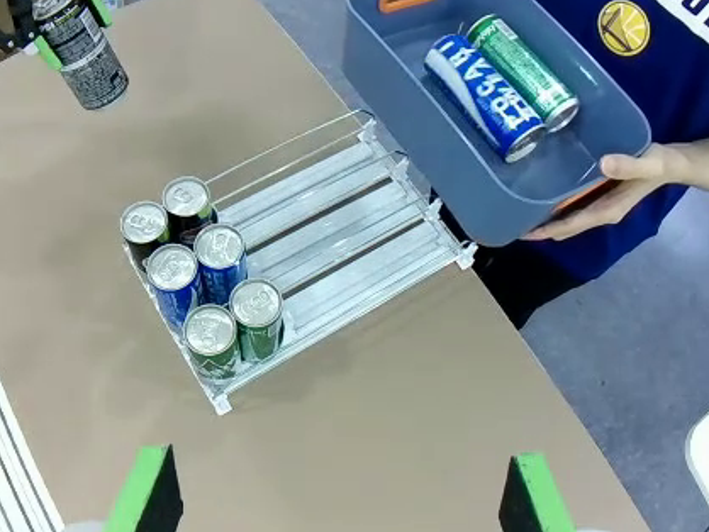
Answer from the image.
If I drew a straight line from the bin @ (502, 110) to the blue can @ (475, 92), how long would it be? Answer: 33 mm.
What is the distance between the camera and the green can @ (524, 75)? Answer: 558 mm.
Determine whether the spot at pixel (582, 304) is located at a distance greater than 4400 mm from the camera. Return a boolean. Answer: False
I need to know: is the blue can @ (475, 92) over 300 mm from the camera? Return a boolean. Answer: True
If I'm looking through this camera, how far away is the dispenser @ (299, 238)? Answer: 776 mm.
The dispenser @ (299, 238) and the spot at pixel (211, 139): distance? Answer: 201 mm.
